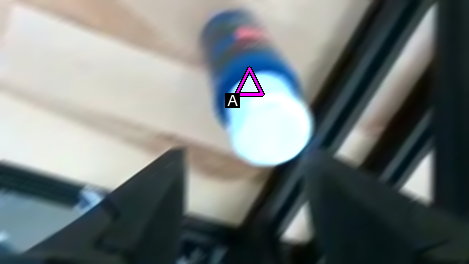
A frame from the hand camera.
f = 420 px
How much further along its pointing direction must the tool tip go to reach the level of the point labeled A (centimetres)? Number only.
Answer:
5.1
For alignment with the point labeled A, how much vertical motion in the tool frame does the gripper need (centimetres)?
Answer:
0.6 up
